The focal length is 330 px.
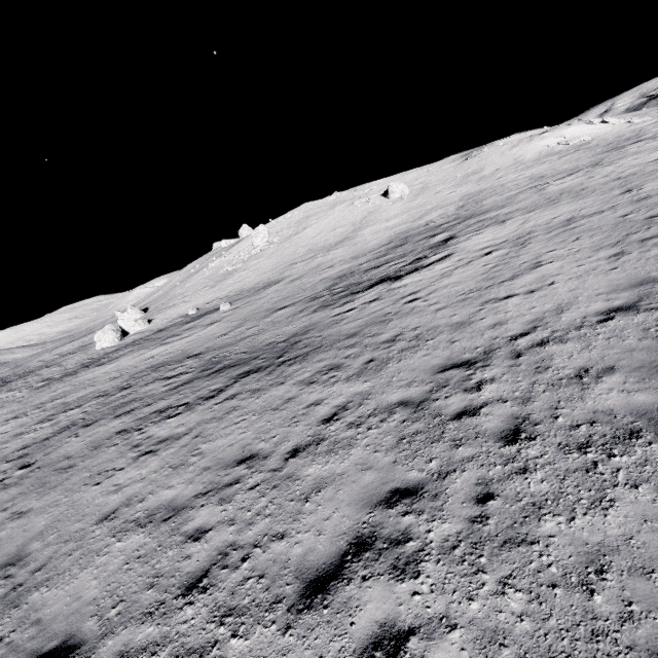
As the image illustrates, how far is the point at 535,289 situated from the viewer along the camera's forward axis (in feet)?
35.9

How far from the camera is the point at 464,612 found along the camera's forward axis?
147 inches

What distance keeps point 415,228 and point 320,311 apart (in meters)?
19.1

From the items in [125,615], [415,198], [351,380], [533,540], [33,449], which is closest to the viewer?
[533,540]

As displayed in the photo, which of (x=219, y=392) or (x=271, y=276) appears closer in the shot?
(x=219, y=392)

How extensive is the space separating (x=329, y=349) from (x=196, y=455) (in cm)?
582

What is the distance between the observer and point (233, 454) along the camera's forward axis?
8.38 metres

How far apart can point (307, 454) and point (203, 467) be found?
3028mm

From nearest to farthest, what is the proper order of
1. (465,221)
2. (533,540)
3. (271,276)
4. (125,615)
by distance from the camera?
(533,540), (125,615), (465,221), (271,276)

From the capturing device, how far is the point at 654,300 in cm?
796

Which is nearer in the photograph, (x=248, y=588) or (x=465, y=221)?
(x=248, y=588)

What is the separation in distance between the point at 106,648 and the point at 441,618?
492 cm

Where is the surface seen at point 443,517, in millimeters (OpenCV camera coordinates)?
(1685, 2773, 4836)

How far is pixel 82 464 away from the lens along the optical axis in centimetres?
1123

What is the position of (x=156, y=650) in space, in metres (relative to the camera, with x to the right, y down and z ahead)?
(-2.39, 4.46, 4.57)

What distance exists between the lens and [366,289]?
19016 mm

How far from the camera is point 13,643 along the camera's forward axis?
18.2ft

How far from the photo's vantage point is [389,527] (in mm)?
4996

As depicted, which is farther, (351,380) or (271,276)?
(271,276)

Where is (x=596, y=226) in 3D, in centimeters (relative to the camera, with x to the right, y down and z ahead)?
(1185, -453, 1455)

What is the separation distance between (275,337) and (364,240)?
80.2 feet

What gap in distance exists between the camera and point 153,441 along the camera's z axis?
10820 millimetres

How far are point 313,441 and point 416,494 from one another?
294cm
